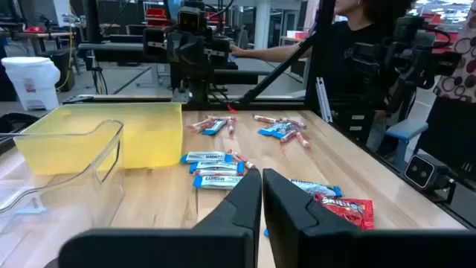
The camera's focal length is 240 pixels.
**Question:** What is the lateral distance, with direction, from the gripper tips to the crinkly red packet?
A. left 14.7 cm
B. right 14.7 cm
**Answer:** B.

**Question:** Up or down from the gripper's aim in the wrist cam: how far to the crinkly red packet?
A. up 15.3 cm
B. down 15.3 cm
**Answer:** B.

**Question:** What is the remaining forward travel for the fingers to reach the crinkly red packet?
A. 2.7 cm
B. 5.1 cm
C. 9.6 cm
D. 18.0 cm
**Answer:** D.

